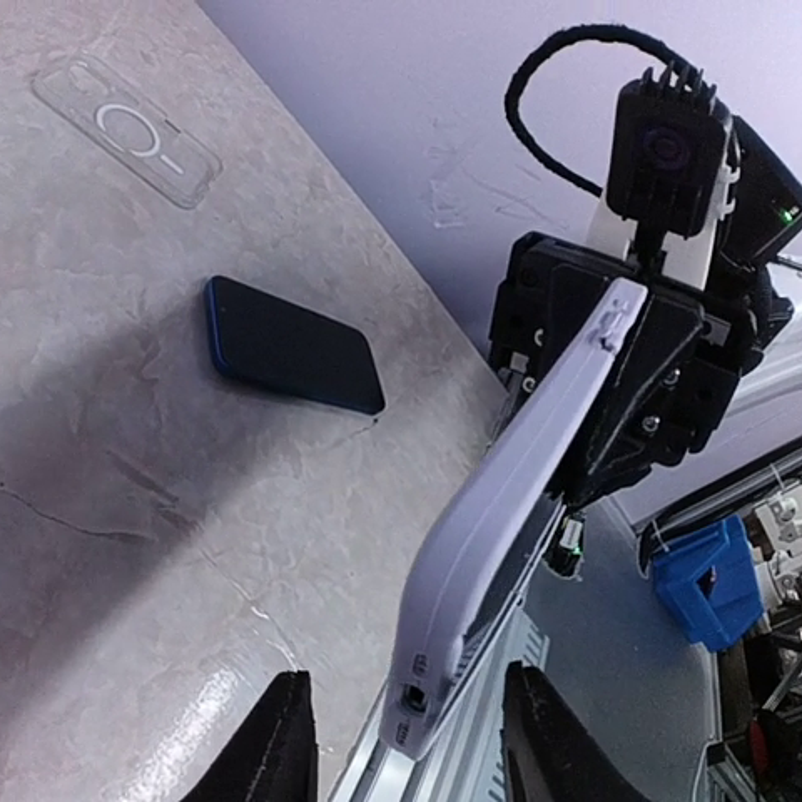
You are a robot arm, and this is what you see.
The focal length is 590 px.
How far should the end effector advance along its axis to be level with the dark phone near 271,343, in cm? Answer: 27.5
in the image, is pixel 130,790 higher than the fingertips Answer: no
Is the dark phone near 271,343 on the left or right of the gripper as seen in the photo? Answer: left
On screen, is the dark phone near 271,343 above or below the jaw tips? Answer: above
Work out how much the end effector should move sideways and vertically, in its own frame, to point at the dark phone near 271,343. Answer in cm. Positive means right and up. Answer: [-8.0, -3.8]
